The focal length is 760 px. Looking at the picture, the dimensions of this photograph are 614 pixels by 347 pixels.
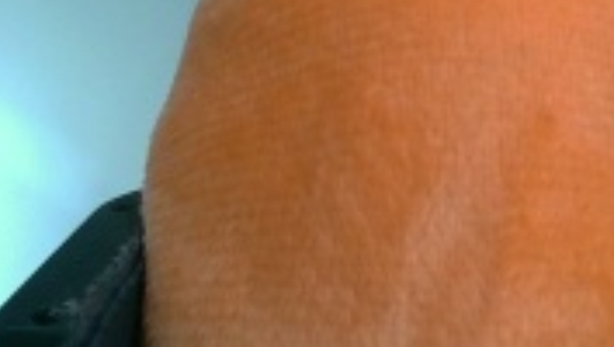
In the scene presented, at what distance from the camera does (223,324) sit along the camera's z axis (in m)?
0.07

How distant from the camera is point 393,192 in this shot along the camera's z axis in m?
0.07

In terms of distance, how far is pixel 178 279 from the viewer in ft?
0.25

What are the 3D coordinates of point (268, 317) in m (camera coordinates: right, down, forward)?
(-0.003, 0.013, 0.068)

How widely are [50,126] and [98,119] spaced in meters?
0.03

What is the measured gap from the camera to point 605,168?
2.52 inches

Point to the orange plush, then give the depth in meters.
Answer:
(463, 223), 0.063 meters

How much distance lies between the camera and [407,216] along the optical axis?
2.53 inches

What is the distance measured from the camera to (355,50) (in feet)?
0.23

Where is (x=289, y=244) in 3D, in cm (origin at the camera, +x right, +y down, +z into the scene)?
(-0.1, 0.6, 6.9)

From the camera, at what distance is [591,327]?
2.38 inches

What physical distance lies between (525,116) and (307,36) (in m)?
0.02

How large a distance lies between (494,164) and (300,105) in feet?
0.06

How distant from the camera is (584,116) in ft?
0.21
